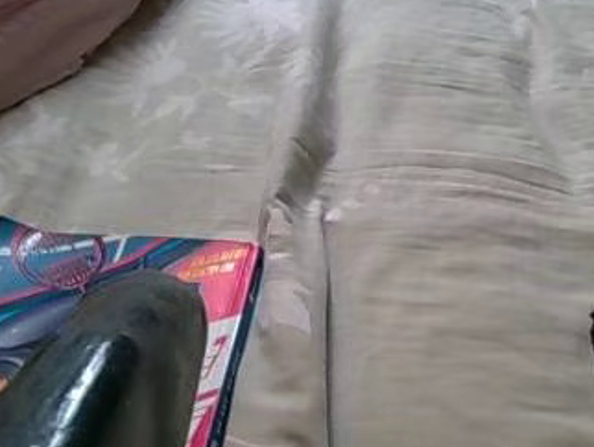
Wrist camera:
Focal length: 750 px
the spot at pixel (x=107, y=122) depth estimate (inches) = 20
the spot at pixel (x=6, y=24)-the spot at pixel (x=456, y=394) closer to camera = spot at pixel (x=456, y=394)
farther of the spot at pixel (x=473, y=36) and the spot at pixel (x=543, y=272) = spot at pixel (x=473, y=36)
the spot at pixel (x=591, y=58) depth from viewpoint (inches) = 22
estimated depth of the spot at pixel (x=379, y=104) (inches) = 20
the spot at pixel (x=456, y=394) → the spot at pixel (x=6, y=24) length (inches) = 15
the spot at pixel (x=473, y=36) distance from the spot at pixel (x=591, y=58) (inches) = 4
